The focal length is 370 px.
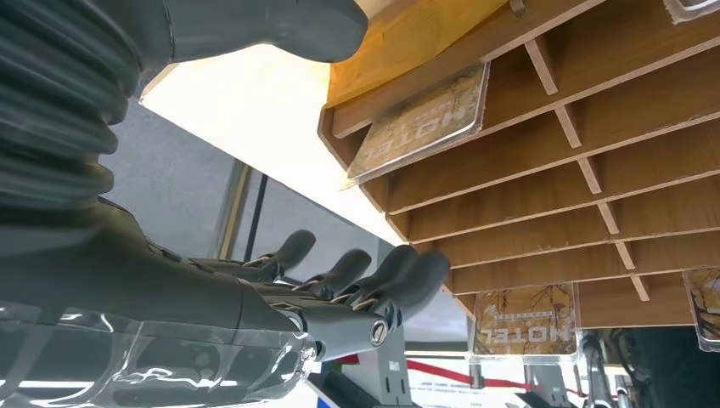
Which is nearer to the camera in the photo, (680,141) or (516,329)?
(680,141)

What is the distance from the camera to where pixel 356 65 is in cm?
18.4

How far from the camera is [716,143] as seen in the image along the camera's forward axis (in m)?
0.130

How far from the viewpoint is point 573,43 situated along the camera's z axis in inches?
5.24

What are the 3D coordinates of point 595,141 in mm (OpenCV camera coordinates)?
(90, -26, 138)

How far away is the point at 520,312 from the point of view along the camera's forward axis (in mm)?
200

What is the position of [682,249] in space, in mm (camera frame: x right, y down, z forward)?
(145, 18, 163)

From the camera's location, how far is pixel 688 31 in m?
0.108

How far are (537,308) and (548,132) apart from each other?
0.097 m

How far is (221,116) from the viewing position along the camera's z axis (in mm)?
275

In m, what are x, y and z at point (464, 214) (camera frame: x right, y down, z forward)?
(0.056, 0.003, 0.194)

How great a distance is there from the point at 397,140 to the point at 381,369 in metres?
1.278

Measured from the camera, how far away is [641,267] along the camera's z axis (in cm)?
17.0

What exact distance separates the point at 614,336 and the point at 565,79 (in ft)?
7.739

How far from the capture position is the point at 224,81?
0.800 feet

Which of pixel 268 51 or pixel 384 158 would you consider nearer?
pixel 384 158

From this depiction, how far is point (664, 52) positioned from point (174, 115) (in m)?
0.285

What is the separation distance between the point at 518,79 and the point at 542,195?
0.056 metres

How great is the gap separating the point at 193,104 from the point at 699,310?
30.7 centimetres

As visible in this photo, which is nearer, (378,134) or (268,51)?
(378,134)

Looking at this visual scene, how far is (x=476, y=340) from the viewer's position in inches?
8.14
